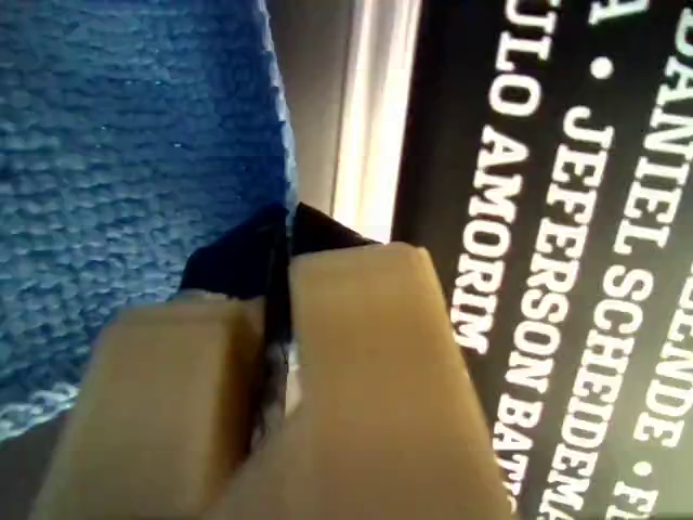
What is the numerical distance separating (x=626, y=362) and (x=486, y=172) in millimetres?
147

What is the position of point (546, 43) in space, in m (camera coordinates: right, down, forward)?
(0.108, -0.133, 0.315)

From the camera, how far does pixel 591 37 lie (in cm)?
30.7

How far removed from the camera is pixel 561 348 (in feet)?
1.214

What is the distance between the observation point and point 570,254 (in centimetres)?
34.9

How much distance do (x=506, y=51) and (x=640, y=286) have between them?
158 millimetres

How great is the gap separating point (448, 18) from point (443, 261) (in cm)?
14.5

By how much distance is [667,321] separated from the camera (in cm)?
34.2

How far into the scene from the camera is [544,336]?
372 mm

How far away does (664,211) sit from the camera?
1.062ft

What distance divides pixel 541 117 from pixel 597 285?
4.18 inches

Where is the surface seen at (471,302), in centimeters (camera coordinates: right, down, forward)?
(7.9, 1.1, 38.0)

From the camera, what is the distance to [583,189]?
33.4 centimetres

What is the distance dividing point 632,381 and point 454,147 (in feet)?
0.606

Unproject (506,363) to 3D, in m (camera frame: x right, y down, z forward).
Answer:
(0.104, 0.052, 0.386)

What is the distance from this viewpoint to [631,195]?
0.327 m

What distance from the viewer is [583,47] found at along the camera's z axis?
1.017 ft

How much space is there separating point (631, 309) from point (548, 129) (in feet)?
0.392
